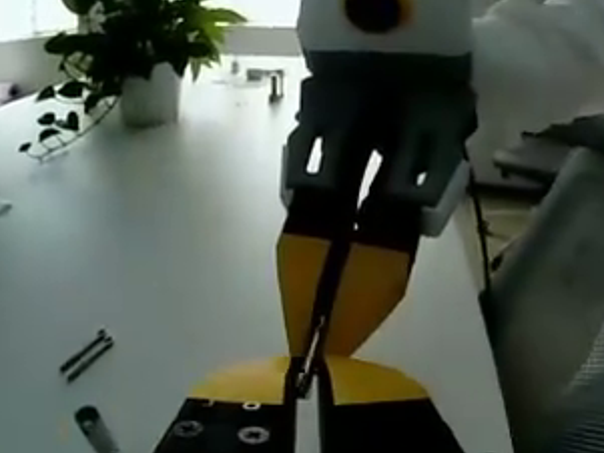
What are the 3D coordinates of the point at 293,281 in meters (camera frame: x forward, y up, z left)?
(0.151, -0.020, 0.003)

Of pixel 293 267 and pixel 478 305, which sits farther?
pixel 478 305

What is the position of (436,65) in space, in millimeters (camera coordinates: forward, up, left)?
(163, 67, -57)

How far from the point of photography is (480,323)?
332mm

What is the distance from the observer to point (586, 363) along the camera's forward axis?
0.776ft

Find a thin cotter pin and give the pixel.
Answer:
(310, 363)

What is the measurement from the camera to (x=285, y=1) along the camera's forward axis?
7.356 ft

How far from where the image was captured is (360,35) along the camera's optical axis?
159 mm

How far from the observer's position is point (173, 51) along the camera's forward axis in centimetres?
72.5

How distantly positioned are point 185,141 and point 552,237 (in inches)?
24.54

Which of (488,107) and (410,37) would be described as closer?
(410,37)

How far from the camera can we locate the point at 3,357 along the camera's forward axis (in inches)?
10.34

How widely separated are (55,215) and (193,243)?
0.658 feet

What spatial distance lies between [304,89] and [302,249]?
83mm

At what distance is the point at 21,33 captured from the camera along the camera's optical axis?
2.689 meters

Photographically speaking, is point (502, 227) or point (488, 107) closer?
point (488, 107)

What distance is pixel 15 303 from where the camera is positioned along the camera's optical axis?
1.048ft

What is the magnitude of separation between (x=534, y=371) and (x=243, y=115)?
787 millimetres
